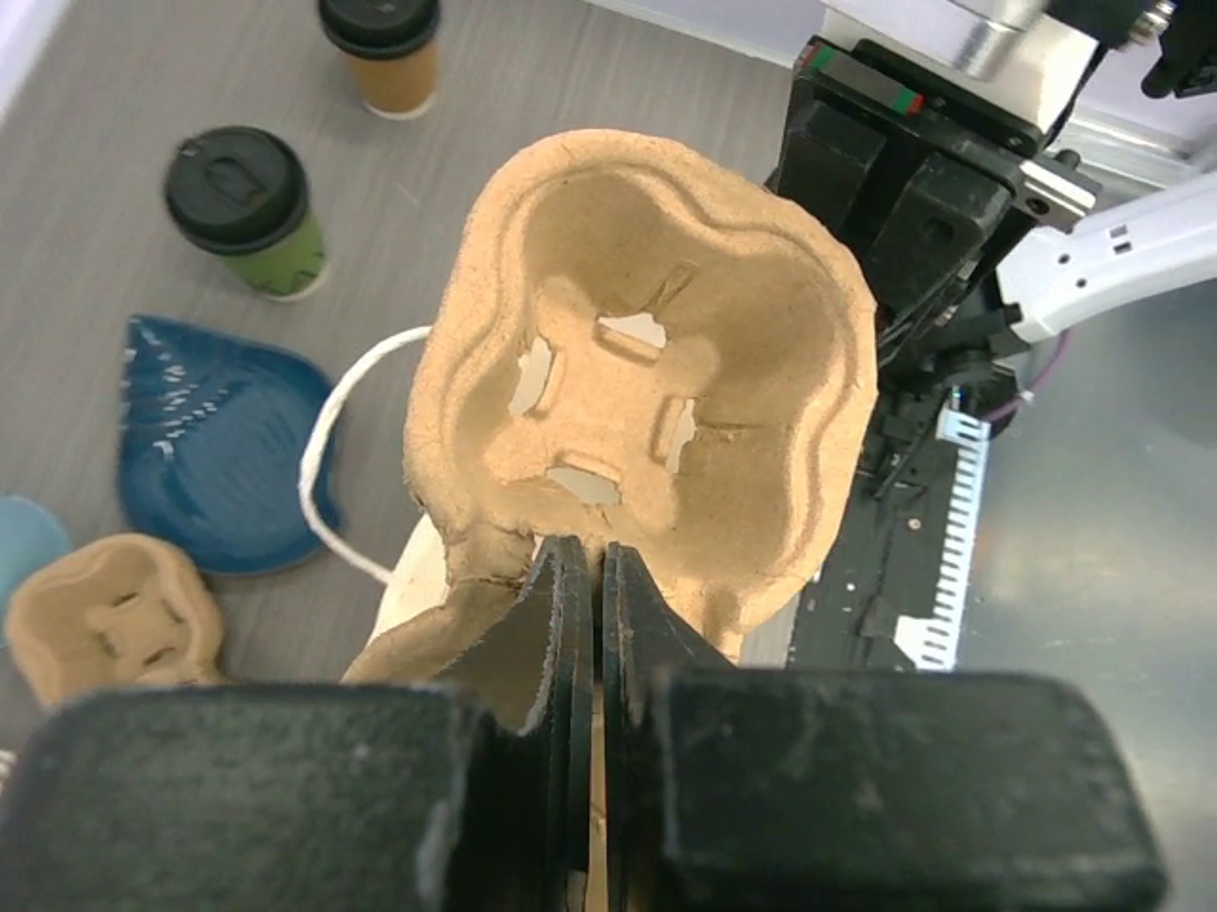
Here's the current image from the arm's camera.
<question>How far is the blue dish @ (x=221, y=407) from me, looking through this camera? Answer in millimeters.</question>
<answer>534 millimeters.</answer>
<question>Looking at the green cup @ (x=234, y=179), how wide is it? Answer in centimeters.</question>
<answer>7.9 centimeters.</answer>
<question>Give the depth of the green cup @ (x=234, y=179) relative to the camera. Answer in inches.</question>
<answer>18.3 inches.</answer>
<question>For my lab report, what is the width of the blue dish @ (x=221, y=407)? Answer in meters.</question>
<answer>0.118 meters.</answer>
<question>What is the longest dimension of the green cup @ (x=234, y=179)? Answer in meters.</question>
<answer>0.116 meters.</answer>
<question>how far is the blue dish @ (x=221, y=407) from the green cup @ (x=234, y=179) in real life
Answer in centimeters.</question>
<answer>16.1 centimeters.</answer>
